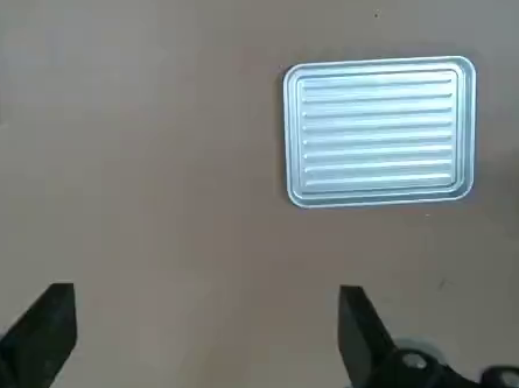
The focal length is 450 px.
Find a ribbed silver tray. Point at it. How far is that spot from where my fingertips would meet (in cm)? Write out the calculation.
Where the fingertips would meet: at (210, 292), depth: about 15.6 cm
Ribbed silver tray: at (380, 131), depth: about 62.3 cm
Forward = object depth - fingertip depth = 62.3 - 15.6 = 46.7 cm
Right of the fingertips: about 21.0 cm
Down from the fingertips: about -7.2 cm
Straight-line distance = sqrt(forward^2 + right^2 + down^2) = sqrt(46.7^2 + 21.0^2 + (-7.2)^2) = 51.7 cm
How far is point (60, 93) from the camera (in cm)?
62.2
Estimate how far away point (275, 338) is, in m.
0.672
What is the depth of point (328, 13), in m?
0.603
